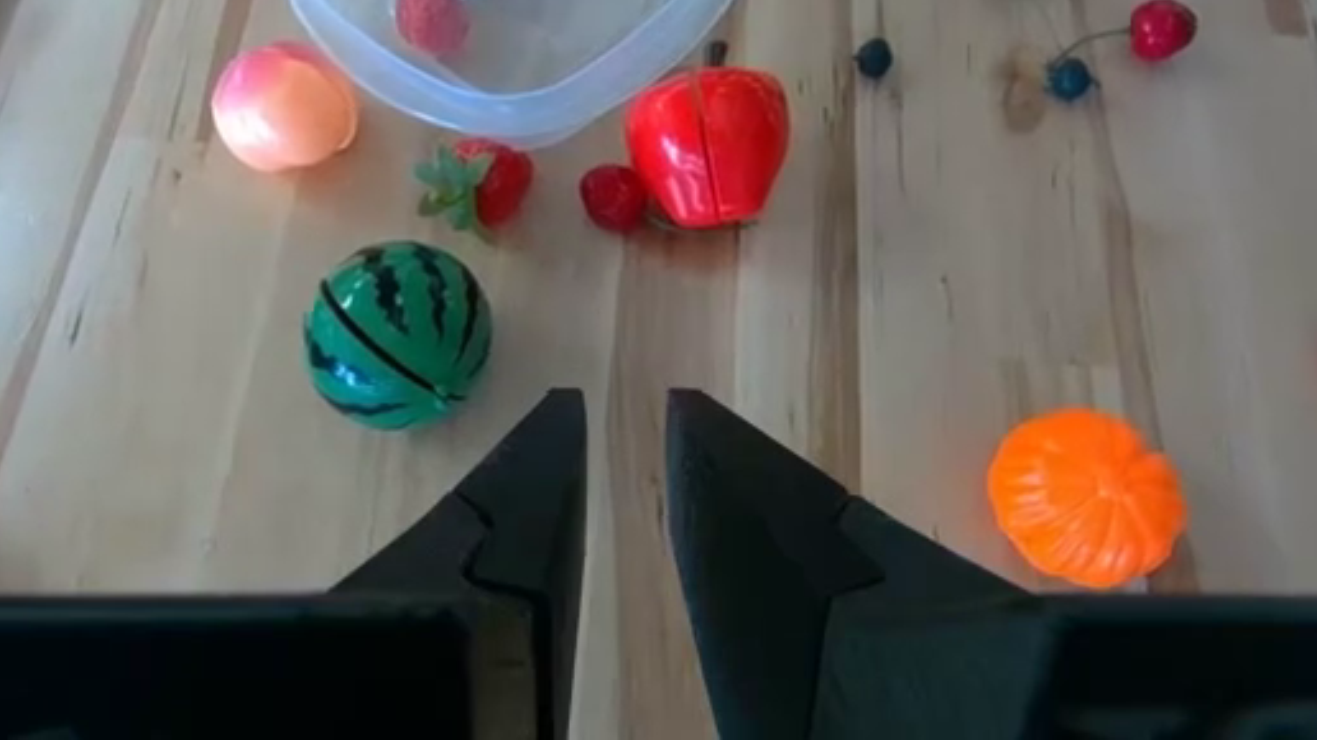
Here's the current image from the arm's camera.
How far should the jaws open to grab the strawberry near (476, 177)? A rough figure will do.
0.04m.

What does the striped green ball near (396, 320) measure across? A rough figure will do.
0.06m.

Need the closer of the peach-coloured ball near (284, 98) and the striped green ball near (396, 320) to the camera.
The striped green ball.

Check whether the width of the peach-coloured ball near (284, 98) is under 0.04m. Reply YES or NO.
NO.

